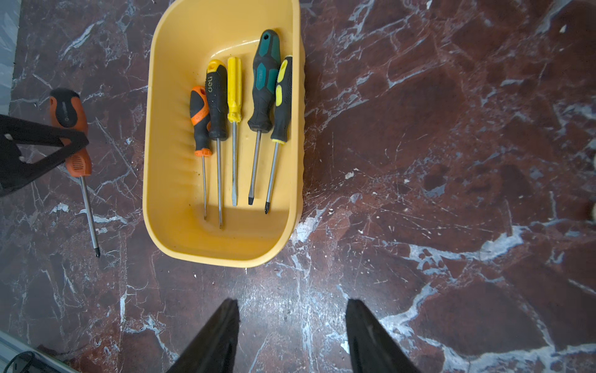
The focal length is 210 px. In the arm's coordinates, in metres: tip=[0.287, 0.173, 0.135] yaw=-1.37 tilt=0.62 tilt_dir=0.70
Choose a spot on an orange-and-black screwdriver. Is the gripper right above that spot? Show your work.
Orange-and-black screwdriver: at (199, 106)
Where the gripper would land: (333, 249)
Gap right in the picture ≈ -0.153 m
Gap up in the picture ≈ 0.151 m
Picture right, in the arm's axes = (cos(yaw), sin(yaw)) = (cos(-1.37), sin(-1.37)) = (0.199, -0.980)
Picture up, in the arm's axes = (-sin(yaw), cos(yaw)) = (0.980, 0.199)
Move = gap right * picture right + gap up * picture up = -0.153 * (0.199, -0.980) + 0.151 * (0.980, 0.199) = (0.118, 0.180) m
Target = tip + move = (0.287, 0.173) + (0.118, 0.180) = (0.405, 0.353) m
Distance to move = sqrt(0.118^2 + 0.180^2) = 0.215 m
Lined up (within 0.02 m)? 0.215 >= 0.02, so no
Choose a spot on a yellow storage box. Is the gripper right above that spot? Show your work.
Yellow storage box: at (203, 30)
Where the gripper would land: (333, 249)
Gap right in the picture ≈ -0.141 m
Gap up in the picture ≈ 0.229 m
Picture right, in the arm's axes = (cos(yaw), sin(yaw)) = (cos(-1.37), sin(-1.37)) = (0.199, -0.980)
Picture up, in the arm's axes = (-sin(yaw), cos(yaw)) = (0.980, 0.199)
Move = gap right * picture right + gap up * picture up = -0.141 * (0.199, -0.980) + 0.229 * (0.980, 0.199) = (0.196, 0.184) m
Target = tip + move = (0.287, 0.173) + (0.196, 0.184) = (0.483, 0.357) m
Distance to move = sqrt(0.196^2 + 0.184^2) = 0.269 m
Lined up (within 0.02 m)? 0.269 >= 0.02, so no
